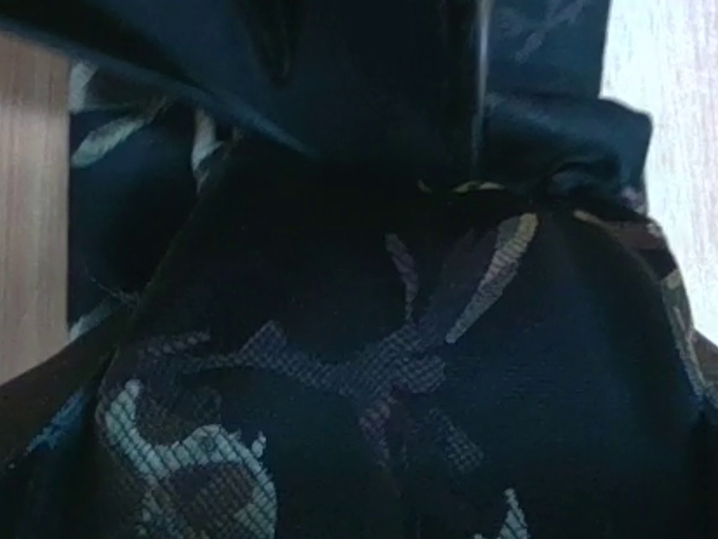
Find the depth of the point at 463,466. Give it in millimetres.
97 mm

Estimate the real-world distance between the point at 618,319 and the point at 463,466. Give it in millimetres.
24 mm

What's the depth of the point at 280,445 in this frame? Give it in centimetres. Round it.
10 cm

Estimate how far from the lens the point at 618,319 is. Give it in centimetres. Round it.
11 cm

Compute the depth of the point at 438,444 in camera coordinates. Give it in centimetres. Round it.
10 cm

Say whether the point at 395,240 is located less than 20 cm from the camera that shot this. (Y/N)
Y

